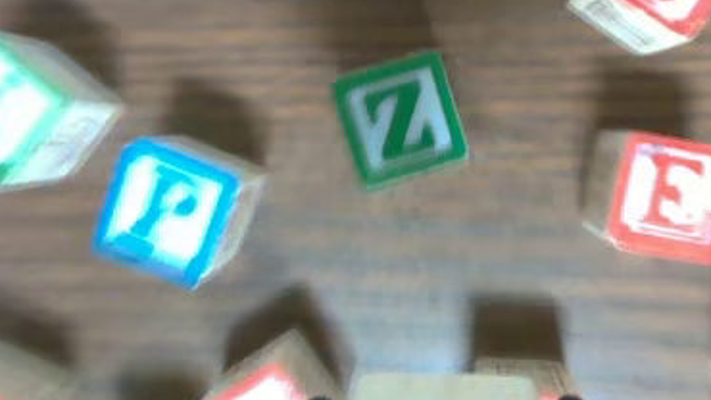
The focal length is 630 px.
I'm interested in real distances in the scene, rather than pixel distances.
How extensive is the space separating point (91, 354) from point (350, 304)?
0.279 ft

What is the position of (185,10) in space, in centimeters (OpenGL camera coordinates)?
(-5.0, 5.6, -19.5)

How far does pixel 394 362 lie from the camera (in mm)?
201

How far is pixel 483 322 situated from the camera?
0.196 meters

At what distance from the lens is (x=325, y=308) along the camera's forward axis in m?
0.201

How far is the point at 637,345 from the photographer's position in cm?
19.2

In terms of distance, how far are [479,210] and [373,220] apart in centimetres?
3.3

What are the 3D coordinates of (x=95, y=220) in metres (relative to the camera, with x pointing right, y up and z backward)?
(-0.080, -0.006, -0.205)

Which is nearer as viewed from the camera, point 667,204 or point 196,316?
point 667,204

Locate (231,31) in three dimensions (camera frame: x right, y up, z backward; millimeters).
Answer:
(-36, 50, -194)

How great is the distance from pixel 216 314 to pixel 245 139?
0.185 ft

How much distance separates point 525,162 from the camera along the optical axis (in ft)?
0.622

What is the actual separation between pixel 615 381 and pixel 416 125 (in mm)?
110

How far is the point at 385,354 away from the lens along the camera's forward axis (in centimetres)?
20.1

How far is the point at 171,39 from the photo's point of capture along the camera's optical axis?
196mm

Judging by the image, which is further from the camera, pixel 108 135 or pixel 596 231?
pixel 108 135

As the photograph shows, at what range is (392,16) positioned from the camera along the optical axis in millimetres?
189

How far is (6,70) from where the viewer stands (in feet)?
0.560

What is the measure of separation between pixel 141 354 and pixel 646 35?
0.595 ft

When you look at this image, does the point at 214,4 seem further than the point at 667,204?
Yes

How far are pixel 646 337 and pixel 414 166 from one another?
9.9 centimetres
